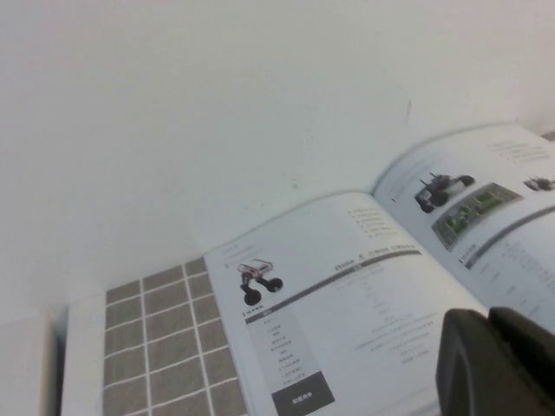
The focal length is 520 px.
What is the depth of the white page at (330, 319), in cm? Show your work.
Actual size ≈ 21.4 cm
Edges: (231, 348), (458, 284)
Apparent size = √((458 - 231)² + (348 - 284)²) = 236 px
Distance = focal length · actual size / apparent size = 520 · 21.4 / 236 = 47.2 cm
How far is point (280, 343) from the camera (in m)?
0.465
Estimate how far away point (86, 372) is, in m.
0.498
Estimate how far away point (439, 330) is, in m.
0.424
